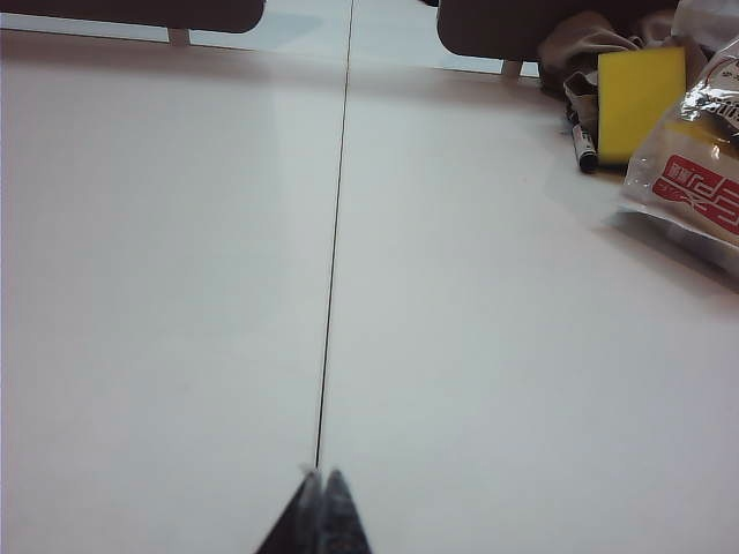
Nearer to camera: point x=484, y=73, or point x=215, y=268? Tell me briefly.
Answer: Closer: point x=215, y=268
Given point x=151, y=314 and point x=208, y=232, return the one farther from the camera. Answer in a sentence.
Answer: Point x=208, y=232 is deeper.
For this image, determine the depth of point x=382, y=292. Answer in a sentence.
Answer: It's 12.2 in away.
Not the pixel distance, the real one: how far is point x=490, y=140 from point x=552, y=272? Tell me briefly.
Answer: Approximately 8.0 in.
